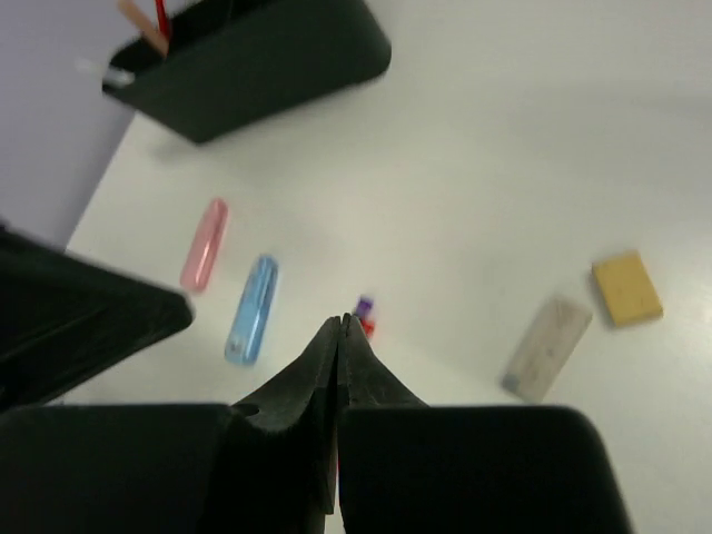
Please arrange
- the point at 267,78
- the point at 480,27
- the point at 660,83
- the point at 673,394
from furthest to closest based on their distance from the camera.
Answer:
the point at 267,78 > the point at 480,27 > the point at 660,83 > the point at 673,394

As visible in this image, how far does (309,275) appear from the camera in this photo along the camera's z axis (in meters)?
0.33

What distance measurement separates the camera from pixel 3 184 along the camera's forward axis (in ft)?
1.62

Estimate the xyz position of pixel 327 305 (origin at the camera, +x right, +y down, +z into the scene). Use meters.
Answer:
(-0.022, 0.025, 0.313)

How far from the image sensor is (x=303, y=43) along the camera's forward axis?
312 mm

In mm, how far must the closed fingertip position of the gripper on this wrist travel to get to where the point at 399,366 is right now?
133

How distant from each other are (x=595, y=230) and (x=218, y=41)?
278 mm

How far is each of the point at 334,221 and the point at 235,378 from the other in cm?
14.2

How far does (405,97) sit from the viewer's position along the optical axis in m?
0.33

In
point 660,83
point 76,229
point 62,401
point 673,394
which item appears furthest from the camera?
point 76,229

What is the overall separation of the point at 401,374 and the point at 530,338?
81mm

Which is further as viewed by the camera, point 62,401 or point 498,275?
point 62,401

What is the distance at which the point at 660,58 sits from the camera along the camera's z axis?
24.7cm

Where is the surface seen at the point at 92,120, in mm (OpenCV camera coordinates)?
(-327, -184, 536)

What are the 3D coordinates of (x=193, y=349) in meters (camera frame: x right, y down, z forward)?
(-0.139, 0.067, 0.370)

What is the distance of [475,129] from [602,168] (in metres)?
0.09

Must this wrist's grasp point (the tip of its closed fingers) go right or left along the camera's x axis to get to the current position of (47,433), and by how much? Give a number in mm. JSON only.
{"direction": "left", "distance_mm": 18}

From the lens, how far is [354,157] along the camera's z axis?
34.2 centimetres

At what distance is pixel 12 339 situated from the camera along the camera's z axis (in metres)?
0.16

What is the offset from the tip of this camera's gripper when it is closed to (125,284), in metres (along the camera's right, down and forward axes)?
(-0.091, -0.013, 0.031)

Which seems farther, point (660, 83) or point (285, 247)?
point (285, 247)

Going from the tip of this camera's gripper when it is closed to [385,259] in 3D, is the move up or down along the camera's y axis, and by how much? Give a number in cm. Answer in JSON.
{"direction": "up", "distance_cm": 2.6}

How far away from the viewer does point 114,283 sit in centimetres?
17.7

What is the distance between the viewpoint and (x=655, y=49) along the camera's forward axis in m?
0.25

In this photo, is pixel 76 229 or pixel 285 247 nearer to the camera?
pixel 285 247

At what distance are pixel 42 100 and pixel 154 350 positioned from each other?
33.3cm

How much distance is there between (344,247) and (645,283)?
187mm
